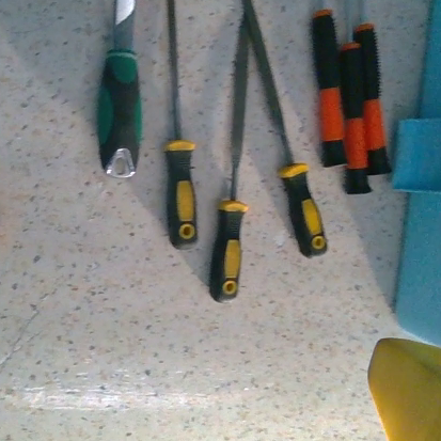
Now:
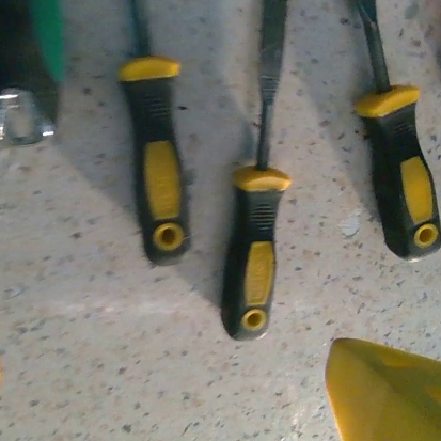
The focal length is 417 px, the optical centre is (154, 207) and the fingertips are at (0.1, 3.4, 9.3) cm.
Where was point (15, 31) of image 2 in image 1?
[126, 123]
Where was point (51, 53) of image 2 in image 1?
[138, 134]
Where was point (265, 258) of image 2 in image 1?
[235, 249]
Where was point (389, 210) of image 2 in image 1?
[298, 229]
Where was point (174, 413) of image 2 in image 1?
[178, 362]
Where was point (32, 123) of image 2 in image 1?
[126, 166]
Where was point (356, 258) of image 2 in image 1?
[284, 260]
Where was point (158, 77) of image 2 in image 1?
[185, 149]
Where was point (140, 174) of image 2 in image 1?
[173, 197]
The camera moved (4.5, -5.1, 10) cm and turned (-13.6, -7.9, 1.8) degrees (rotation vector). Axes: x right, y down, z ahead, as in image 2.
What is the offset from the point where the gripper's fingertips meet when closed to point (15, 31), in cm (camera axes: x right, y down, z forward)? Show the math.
Same point in image 1: (126, 123)
Lens distortion: small
Without the rotation = (126, 123) rotated by (13.6, 7.9, -1.8) degrees = (179, 13)
Shift in x = 179 - 15 = 164 px
Pixels from centre = 179 - 154 = 25 px
Depth = (focal length * move right - pixels from centre * move ahead) / shift = (417 * 4.5 - 25 * 10) / 164 = (1876.5 - 250) / 164 = 1626.5 / 164 = 9.9 cm
Right of the camera = (x - centre x) * depth / focal length = (15 - 154) * 9.9 / 417 = -3.3 cm
Down from the camera = (y - centre y) * depth / focal length = (31 - 207) * 9.9 / 417 = -4.2 cm
Offset = (right, down, depth) - fingertips = (-3.3, -4.2, 9.9) - (0.1, 3.4, 9.3) = (-3.4, -7.6, 0.6) cm
Between the fingers? no
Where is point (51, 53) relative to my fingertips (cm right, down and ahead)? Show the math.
Same point in image 1: (138, 134)
Lens distortion: small
Without the rotation = (138, 134) rotated by (13.6, 7.9, -1.8) degrees = (193, 24)
Shift in x = 193 - 51 = 142 px
Pixels from centre = 193 - 154 = 39 px
Depth = (focal length * move right - pixels from centre * move ahead) / shift = (417 * 4.5 - 39 * 10) / 142 = (1876.5 - 390) / 142 = 1486.5 / 142 = 10.5 cm
Right of the camera = (x - centre x) * depth / focal length = (51 - 154) * 10.5 / 417 = -2.6 cm
Down from the camera = (y - centre y) * depth / focal length = (53 - 207) * 10.5 / 417 = -3.9 cm
Offset = (right, down, depth) - fingertips = (-2.6, -3.9, 10.5) - (0.1, 3.4, 9.3) = (-2.7, -7.3, 1.2) cm
Between the fingers? no
